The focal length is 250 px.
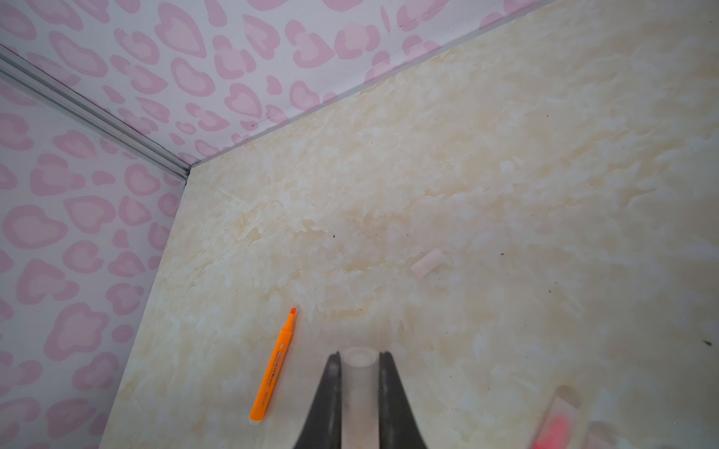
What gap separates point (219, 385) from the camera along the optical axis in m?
0.340

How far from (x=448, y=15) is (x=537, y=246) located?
13.66 inches

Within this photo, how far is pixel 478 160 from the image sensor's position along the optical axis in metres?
0.293

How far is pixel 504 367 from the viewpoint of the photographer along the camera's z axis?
21.3cm

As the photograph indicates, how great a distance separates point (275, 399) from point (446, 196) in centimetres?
29.9

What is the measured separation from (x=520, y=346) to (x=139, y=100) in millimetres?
730

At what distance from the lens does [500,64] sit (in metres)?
0.328

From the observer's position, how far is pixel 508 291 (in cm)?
23.2

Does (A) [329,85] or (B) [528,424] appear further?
(A) [329,85]

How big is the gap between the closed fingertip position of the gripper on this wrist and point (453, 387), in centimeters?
17.7

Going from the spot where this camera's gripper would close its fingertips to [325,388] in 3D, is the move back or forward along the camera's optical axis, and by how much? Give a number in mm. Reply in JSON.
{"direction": "back", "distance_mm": 19}

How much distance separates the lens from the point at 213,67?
45.0 cm

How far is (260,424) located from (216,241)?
0.295 meters

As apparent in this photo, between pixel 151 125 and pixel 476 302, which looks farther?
pixel 151 125

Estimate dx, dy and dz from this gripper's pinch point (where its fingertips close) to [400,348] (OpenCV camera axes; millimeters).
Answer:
(44, 67, 161)

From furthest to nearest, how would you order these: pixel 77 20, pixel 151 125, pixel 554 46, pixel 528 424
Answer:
pixel 151 125 > pixel 77 20 > pixel 554 46 > pixel 528 424

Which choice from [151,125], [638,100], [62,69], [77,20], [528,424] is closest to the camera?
[528,424]

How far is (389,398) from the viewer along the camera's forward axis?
0.070 meters

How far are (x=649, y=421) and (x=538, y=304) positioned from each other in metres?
0.087

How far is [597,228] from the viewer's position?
0.720 ft

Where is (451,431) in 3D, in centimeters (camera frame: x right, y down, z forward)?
(7.9, 16.4, 21.3)

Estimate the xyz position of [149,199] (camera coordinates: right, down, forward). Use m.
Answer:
(-0.500, -0.060, 0.605)

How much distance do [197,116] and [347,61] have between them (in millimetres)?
346

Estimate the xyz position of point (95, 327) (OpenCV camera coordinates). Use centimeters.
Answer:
(-50.8, 18.4, 48.6)

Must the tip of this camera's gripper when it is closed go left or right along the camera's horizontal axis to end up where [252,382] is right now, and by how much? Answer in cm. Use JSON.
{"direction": "left", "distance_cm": 13.2}

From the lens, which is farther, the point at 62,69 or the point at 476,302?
the point at 62,69

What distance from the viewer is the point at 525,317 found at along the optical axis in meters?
0.219
